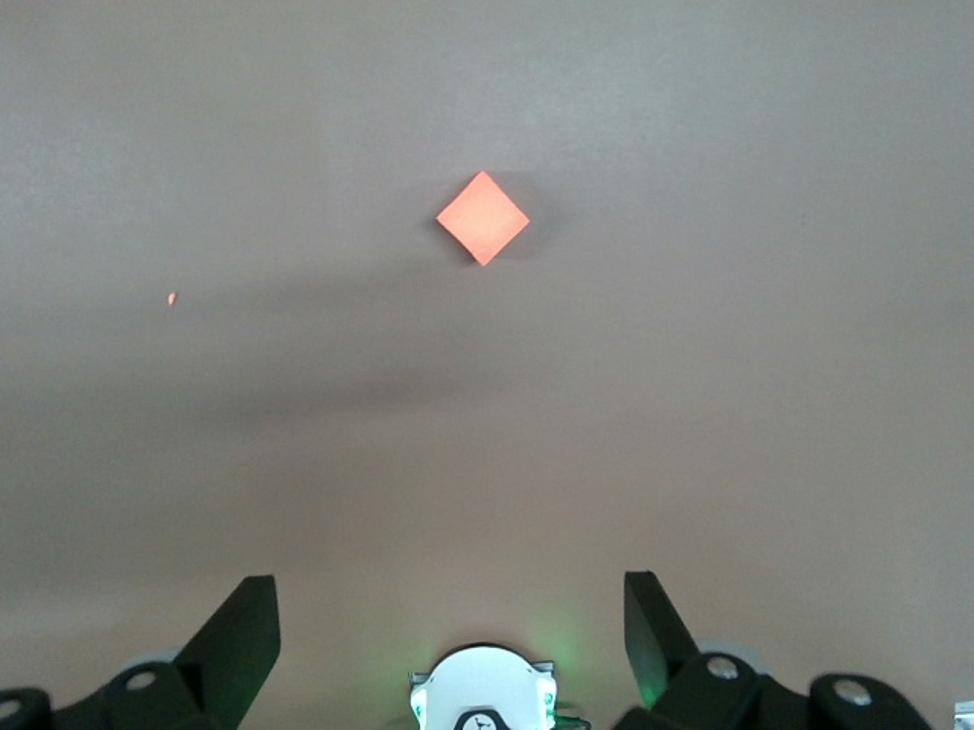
alignment offset from the tool axis to the orange block @ [483, 219]: Right by 0.3 inches, then up by 5.9 inches
forward distance from fingertips along the gripper's pointing direction to the orange block @ [483, 219]: 15.3 inches
